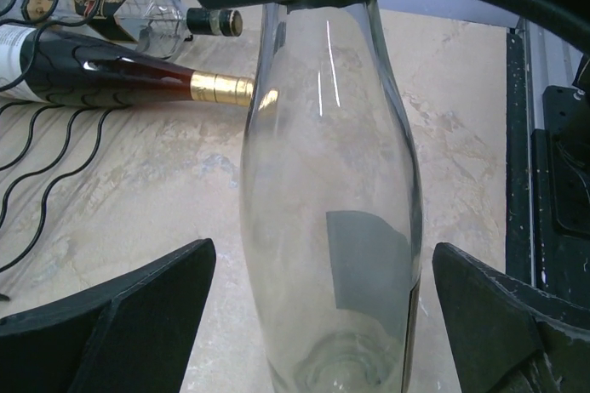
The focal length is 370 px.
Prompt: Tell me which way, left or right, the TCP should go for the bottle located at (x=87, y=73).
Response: Left

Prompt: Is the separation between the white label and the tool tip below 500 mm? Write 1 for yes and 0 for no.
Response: 1

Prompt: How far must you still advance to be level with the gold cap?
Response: 240 mm

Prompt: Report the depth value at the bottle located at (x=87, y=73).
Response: 360 mm

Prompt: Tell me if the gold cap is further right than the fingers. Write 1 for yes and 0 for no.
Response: 0

